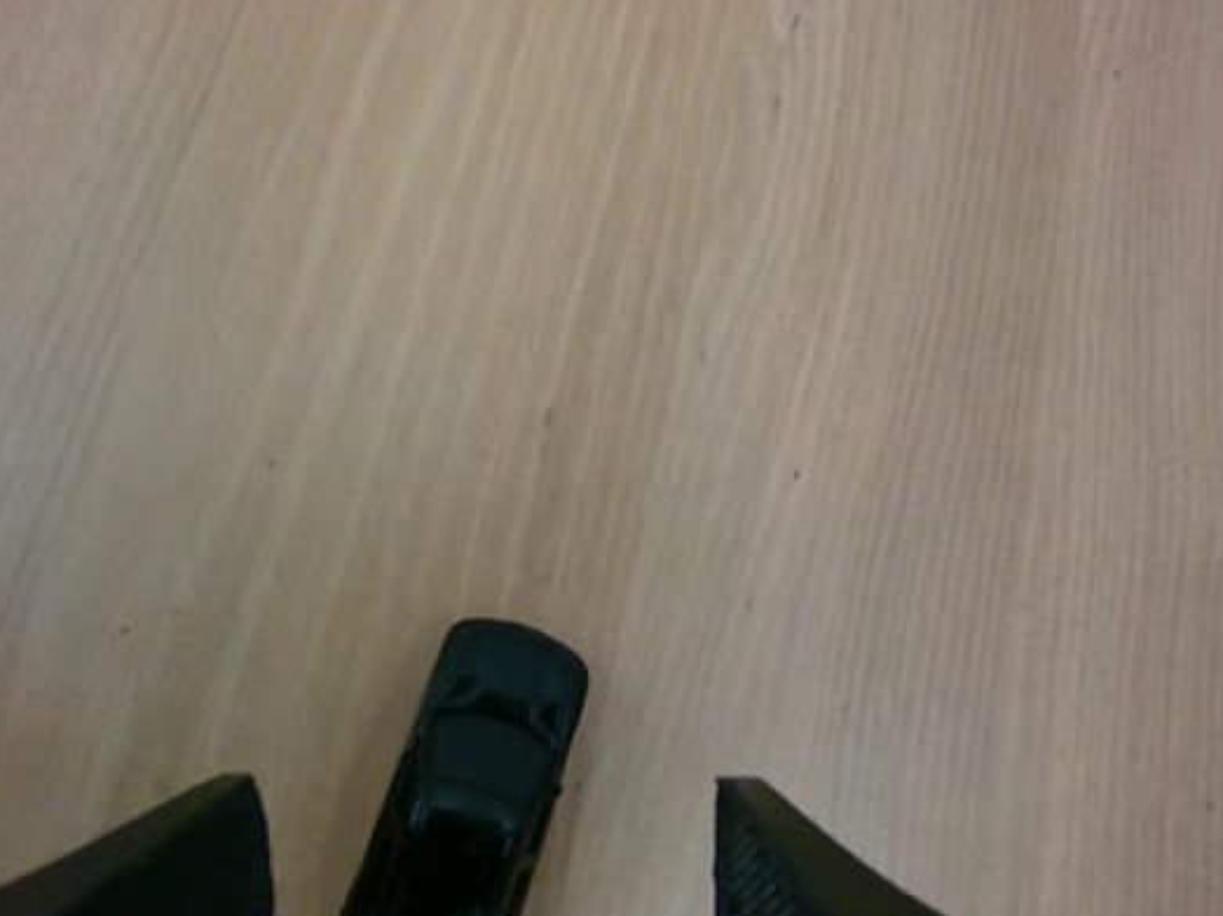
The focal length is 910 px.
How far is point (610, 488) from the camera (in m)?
0.183
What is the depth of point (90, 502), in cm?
16.5
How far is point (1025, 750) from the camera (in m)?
0.190
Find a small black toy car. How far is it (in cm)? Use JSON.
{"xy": [467, 825], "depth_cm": 14.5}
